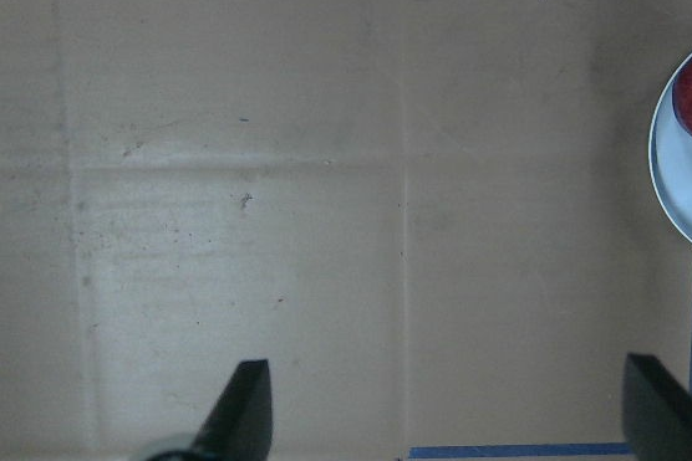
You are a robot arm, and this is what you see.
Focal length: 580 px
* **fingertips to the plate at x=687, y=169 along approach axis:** 27.7 cm
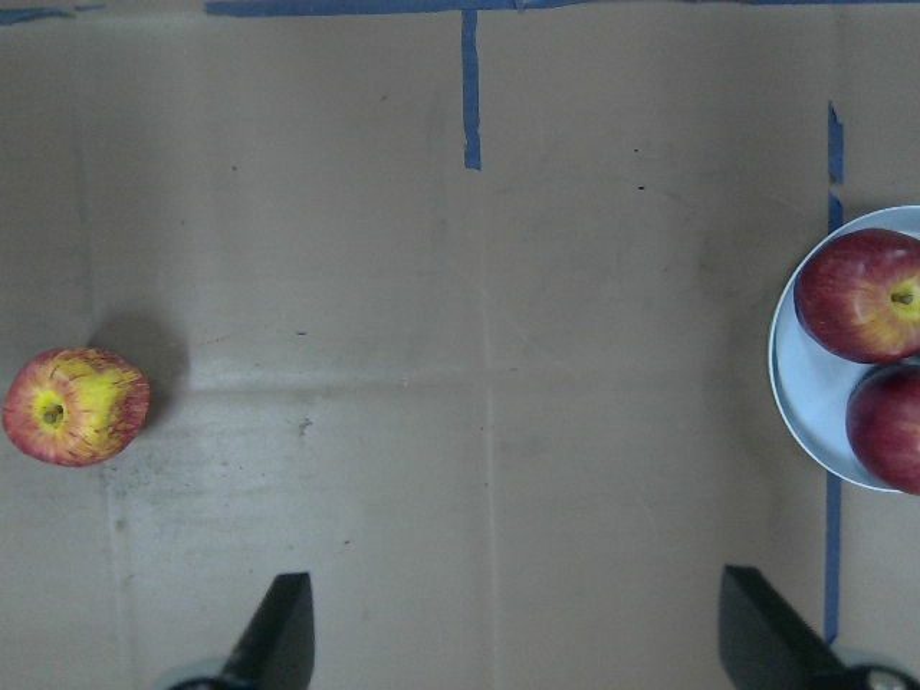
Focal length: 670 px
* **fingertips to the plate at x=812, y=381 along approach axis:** 27.8 cm
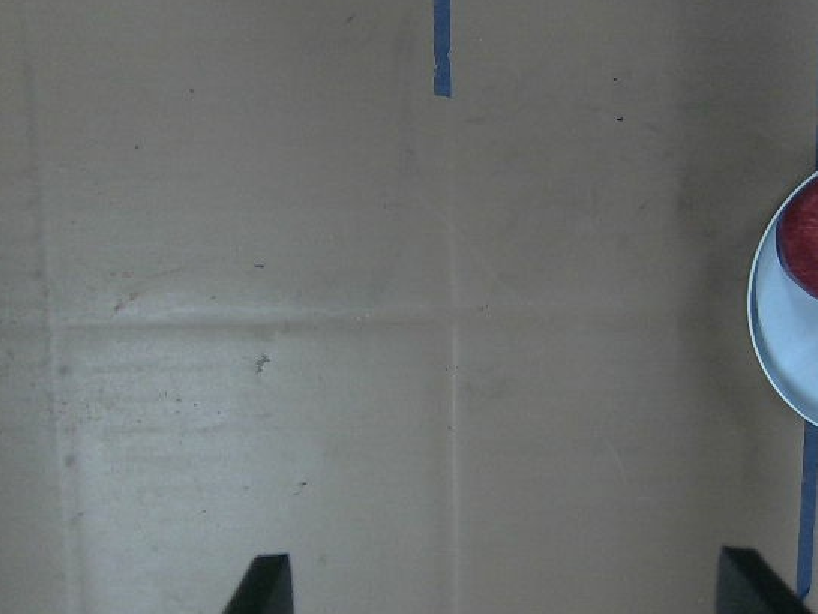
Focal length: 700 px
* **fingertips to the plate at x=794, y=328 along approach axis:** 27.7 cm
